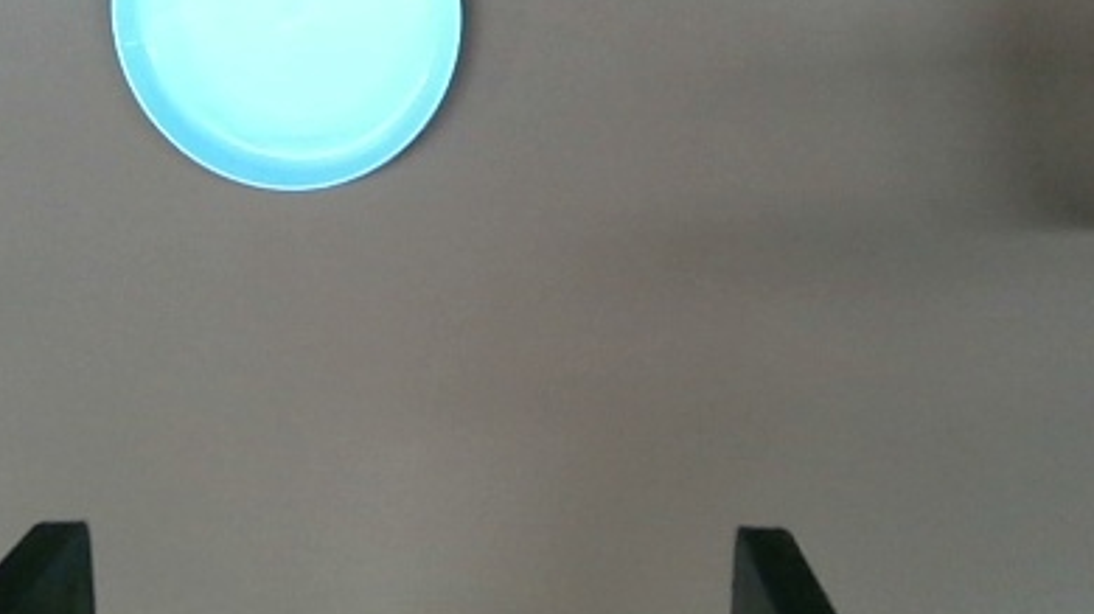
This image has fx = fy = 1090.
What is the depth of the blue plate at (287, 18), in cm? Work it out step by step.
Real size: about 18.3 cm
Opposite edges: (113, 12), (461, 12)
Apparent size = 461 - 113 = 348 px
Depth = focal length * real size / apparent size = 1090 * 18.3 / 348 = 57.3 cm
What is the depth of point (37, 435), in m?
0.65
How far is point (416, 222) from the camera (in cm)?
60.5
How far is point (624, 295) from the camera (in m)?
0.61
